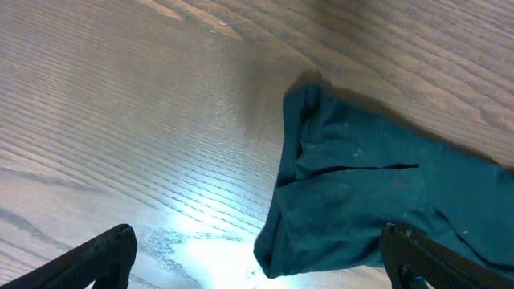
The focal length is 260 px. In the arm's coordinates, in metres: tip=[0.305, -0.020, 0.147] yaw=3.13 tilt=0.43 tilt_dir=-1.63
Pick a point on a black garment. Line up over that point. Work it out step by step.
Black garment: at (340, 197)
Where the gripper would land: (254, 176)
Offset right in the picture ≈ 0.081 m
Offset up in the picture ≈ -0.018 m
Picture right, in the arm's axes = (cos(yaw), sin(yaw)) = (cos(3.13), sin(3.13)) = (-1.000, 0.012)
Picture up, in the arm's axes = (-sin(yaw), cos(yaw)) = (-0.012, -1.000)
Move = offset right · picture right + offset up · picture up = 0.081 · (-1.000, 0.012) + (-0.018) · (-0.012, -1.000) = (-0.081, 0.019) m
New position = tip + move = (0.305, -0.020) + (-0.081, 0.019) = (0.224, -0.001) m
Distance to move = √((-0.081)² + 0.019²) = 0.083 m
Lined up to begin with (within 0.02 m)? 0.083 ≥ 0.02, so no
